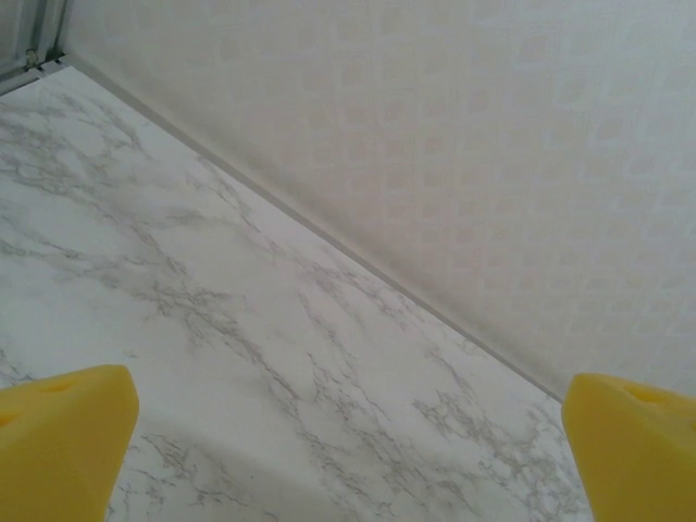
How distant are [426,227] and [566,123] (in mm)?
214

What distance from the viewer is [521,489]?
557mm

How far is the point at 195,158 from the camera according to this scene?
53.6 centimetres

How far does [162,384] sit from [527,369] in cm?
61.3

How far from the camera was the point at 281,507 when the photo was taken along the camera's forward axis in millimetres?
358

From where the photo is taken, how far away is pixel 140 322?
0.38 meters

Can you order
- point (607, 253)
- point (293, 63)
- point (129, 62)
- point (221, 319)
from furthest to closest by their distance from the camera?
1. point (607, 253)
2. point (129, 62)
3. point (293, 63)
4. point (221, 319)

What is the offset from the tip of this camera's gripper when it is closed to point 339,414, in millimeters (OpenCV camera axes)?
(-8, 135, 354)

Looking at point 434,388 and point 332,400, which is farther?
point 434,388

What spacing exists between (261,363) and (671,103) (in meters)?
0.50

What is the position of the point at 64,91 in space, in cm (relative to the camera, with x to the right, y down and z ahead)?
(-31.3, -18.6, 46.8)

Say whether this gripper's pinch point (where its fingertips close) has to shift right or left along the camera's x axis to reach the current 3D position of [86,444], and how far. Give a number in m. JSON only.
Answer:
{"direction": "left", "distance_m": 0.050}

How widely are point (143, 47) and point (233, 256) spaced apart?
281mm

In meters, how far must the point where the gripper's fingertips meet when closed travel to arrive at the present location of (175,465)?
0.30

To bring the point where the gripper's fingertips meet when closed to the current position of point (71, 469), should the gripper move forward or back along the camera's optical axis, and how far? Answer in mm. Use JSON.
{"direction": "back", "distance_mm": 20}

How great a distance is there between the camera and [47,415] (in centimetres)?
7.0

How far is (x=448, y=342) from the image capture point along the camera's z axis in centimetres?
64.4

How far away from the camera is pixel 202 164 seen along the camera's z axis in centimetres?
53.8

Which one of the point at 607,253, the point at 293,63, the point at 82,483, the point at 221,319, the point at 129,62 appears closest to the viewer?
the point at 82,483

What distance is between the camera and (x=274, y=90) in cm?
51.3

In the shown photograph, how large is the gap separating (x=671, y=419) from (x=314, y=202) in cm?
56.0

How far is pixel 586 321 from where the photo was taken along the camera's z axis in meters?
0.66

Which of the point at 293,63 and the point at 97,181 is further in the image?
the point at 293,63

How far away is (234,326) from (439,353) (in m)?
0.32

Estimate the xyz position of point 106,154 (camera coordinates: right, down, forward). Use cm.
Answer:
(-25.9, -11.2, 45.5)

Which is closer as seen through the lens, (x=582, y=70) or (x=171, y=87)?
(x=582, y=70)

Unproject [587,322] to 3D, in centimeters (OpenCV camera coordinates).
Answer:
(37.6, 9.8, 65.8)
